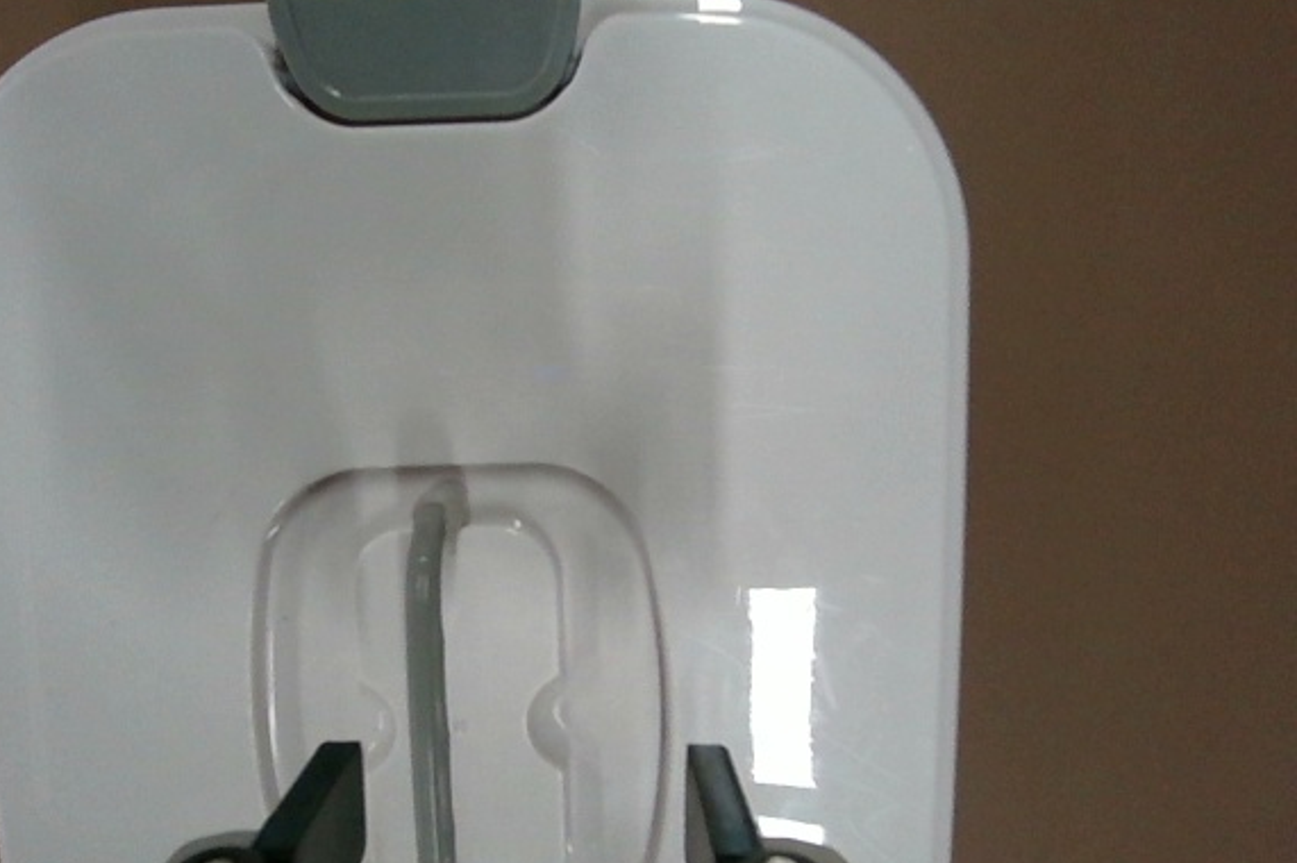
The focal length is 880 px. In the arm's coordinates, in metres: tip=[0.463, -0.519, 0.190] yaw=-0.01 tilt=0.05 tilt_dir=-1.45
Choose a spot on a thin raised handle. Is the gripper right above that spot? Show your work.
Thin raised handle: pixel (437, 705)
Where the gripper would land: (533, 714)
Gap right in the image ≈ -0.022 m
Gap up in the image ≈ 0.007 m
Image right, in the arm's axes = (cos(yaw), sin(yaw)) = (cos(-0.01), sin(-0.01)) = (1.000, -0.010)
Image up, in the arm's axes = (-sin(yaw), cos(yaw)) = (0.010, 1.000)
Move = gap right × image right + gap up × image up = -0.022 × (1.000, -0.010) + 0.007 × (0.010, 1.000) = (-0.022, 0.007) m
Goal = tip + move = (0.463, -0.519) + (-0.022, 0.007) = (0.441, -0.512) m
Distance to move = √((-0.022)² + 0.007²) = 0.023 m
Lined up (within 0.02 m)? 0.023 ≥ 0.02, so no
